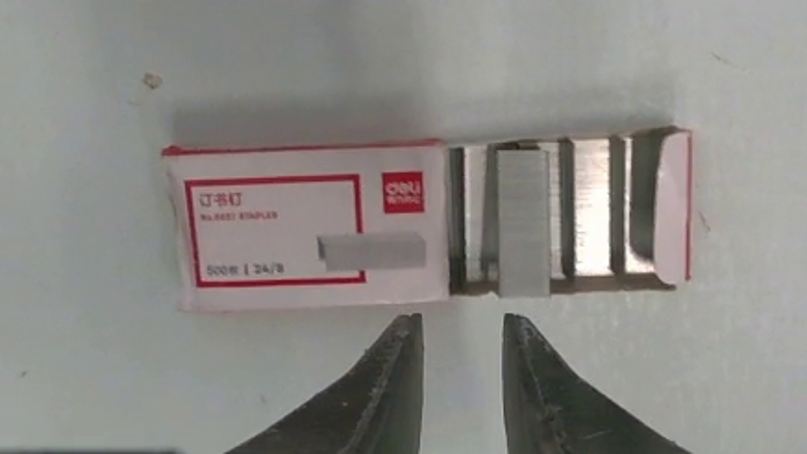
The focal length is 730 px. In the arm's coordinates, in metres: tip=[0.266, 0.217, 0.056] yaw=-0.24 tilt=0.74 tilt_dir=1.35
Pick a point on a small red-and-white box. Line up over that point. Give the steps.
Small red-and-white box: pixel (302, 228)
Going straight down, the gripper lands at: (465, 300)
Gap right in the picture: about -0.039 m
Gap up in the picture: about 0.019 m
Picture right, in the arm's axes = (cos(yaw), sin(yaw)) = (cos(-0.24), sin(-0.24)) = (0.971, -0.238)
Picture up, in the arm's axes = (-sin(yaw), cos(yaw)) = (0.238, 0.971)
Move = gap right * picture right + gap up * picture up = -0.039 * (0.971, -0.238) + 0.019 * (0.238, 0.971) = (-0.033, 0.028) m
Goal = tip + move = (0.266, 0.217) + (-0.033, 0.028) = (0.233, 0.245) m
Distance to move = sqrt((-0.033)^2 + 0.028^2) = 0.043 m
Lined up before the move (within 0.02 m)? 0.043 >= 0.02, so no
